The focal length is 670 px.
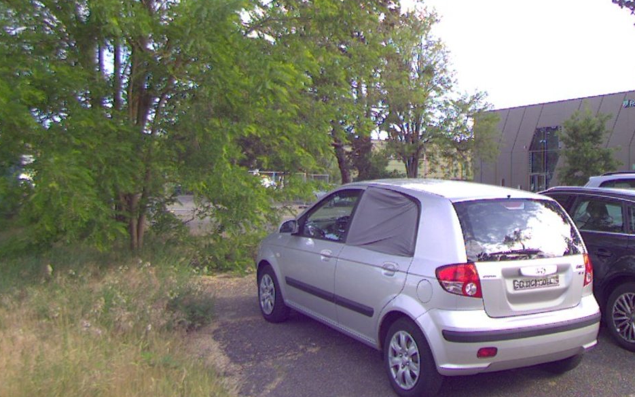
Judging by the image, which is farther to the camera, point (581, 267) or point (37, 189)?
point (37, 189)

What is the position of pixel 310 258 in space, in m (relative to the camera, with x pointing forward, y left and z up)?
(5.90, 0.05, -0.50)

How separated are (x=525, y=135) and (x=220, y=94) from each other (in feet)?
228

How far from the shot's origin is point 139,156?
933 cm

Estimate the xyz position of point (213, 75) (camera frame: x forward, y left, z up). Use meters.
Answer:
(7.18, 1.08, 1.26)

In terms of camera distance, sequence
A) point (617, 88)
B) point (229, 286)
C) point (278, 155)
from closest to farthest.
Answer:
1. point (278, 155)
2. point (229, 286)
3. point (617, 88)

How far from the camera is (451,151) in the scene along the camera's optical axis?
48.6 meters

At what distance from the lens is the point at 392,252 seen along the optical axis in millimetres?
4912

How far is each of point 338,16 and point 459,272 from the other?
5.15 metres

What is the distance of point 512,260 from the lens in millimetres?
4499

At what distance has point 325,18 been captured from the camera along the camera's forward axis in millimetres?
8905

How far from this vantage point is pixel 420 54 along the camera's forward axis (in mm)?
45135

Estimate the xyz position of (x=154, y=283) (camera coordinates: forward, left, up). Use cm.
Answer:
(691, 161, -81)

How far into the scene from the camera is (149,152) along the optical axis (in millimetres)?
9543

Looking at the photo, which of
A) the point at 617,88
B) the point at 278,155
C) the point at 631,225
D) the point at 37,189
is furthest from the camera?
the point at 617,88

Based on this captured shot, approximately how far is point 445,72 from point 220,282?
4117 cm

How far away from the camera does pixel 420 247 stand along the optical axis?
4.61 meters

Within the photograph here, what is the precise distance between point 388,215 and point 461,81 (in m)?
43.3

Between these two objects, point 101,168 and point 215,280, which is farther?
point 215,280

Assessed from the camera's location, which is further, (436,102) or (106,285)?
(436,102)

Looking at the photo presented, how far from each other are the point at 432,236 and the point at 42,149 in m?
4.40

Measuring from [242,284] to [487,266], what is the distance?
15.4 ft

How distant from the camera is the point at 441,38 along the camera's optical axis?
45.0 m
